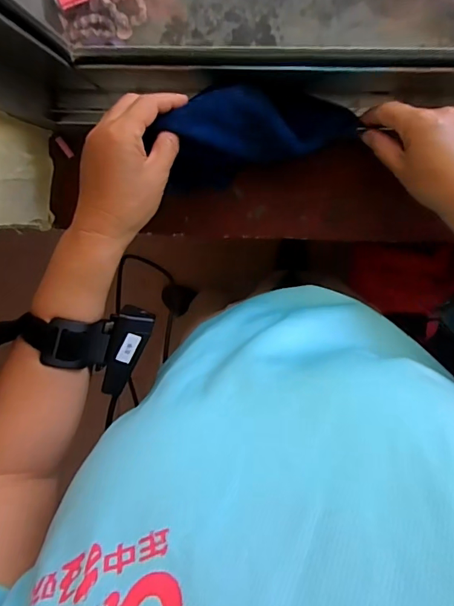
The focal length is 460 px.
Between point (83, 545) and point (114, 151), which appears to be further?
point (114, 151)

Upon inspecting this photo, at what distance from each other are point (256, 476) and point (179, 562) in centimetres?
4.8

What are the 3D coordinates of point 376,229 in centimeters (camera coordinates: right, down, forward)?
(15.4, -7.7, 46.2)

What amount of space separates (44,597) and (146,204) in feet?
0.820

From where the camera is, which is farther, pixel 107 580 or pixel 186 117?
pixel 186 117

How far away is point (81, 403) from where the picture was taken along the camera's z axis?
1.219ft

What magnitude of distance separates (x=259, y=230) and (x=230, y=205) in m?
0.040

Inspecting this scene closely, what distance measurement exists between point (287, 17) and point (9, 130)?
0.940 feet

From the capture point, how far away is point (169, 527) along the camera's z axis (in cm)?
21.0

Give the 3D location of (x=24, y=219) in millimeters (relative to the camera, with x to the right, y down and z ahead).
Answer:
(-198, -83, 444)

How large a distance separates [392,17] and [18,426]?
481 millimetres

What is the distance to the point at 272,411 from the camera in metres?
0.252

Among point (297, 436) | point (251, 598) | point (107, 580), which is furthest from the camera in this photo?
point (297, 436)

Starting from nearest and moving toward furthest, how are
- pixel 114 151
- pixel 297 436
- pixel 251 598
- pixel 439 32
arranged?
pixel 251 598 → pixel 297 436 → pixel 114 151 → pixel 439 32

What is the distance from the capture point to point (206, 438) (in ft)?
0.808

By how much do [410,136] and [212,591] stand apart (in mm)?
322

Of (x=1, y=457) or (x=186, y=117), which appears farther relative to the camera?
(x=186, y=117)

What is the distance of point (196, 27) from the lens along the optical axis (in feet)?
1.427

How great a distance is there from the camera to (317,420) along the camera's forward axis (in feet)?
0.785

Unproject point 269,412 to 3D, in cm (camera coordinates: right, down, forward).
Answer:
(2.3, 5.8, 25.1)

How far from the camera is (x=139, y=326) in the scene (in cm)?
37.7

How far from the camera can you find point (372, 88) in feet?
1.364

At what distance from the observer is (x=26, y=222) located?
0.447 metres
